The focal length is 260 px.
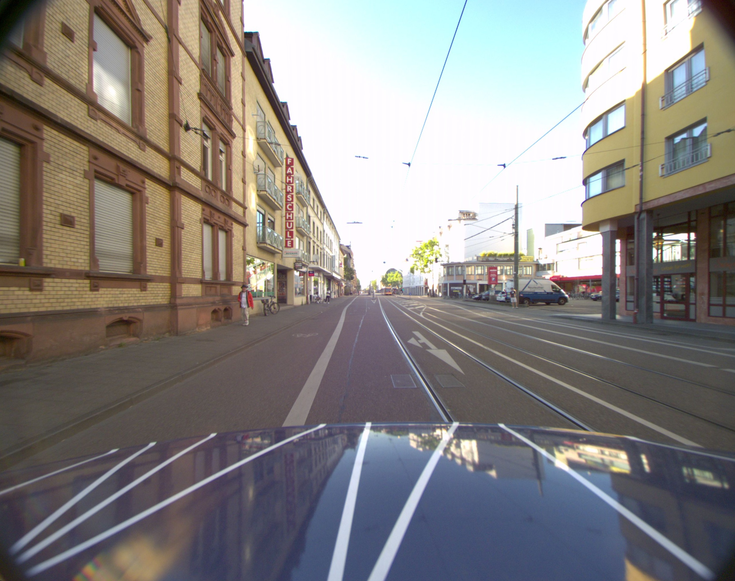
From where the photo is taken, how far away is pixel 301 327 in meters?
12.2

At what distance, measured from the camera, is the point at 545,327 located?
11211mm

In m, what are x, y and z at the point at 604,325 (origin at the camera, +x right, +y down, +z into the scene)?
(11.37, 1.55, 12.47)

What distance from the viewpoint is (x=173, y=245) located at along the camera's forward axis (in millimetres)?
7773

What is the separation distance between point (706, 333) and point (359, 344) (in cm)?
1222

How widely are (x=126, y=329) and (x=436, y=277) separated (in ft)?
231

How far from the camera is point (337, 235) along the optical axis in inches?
2102

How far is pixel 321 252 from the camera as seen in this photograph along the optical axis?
35510mm

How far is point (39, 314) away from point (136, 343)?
6.81ft

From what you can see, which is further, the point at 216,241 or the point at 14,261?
the point at 216,241

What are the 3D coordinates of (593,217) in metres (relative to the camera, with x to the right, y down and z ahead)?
(11.57, -3.90, 13.33)

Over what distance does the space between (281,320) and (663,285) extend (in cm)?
1947

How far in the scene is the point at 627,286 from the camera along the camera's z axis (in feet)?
48.5

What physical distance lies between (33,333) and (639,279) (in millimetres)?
19133

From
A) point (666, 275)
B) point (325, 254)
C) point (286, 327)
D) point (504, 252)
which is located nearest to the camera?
point (286, 327)

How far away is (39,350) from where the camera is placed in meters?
4.59

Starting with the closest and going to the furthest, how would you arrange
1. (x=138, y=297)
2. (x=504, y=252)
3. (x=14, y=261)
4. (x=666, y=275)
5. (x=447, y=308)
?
(x=14, y=261)
(x=138, y=297)
(x=666, y=275)
(x=447, y=308)
(x=504, y=252)

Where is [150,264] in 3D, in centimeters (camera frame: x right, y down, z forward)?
(-607, -79, 716)

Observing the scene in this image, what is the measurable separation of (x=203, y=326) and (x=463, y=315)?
13931 mm

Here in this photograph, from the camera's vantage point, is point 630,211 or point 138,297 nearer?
point 138,297

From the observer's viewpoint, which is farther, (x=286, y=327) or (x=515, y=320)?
(x=515, y=320)

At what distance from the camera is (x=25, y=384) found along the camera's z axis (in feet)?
13.8

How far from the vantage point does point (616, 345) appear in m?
7.67
